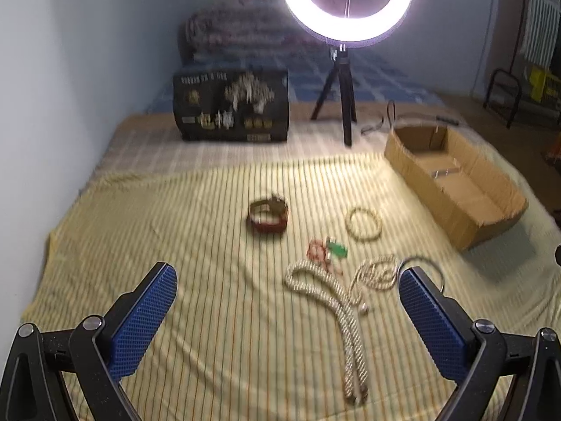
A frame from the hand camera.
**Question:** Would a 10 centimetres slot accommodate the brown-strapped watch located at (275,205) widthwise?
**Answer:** yes

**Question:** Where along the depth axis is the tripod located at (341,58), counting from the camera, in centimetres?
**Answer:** about 48.4 centimetres

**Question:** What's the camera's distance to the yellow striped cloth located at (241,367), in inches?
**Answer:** about 9.1 inches

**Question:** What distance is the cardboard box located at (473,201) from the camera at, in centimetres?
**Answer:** about 40.4 centimetres

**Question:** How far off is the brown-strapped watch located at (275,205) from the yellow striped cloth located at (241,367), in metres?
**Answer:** about 0.231 metres

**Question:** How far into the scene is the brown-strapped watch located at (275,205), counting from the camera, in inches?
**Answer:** about 15.6 inches

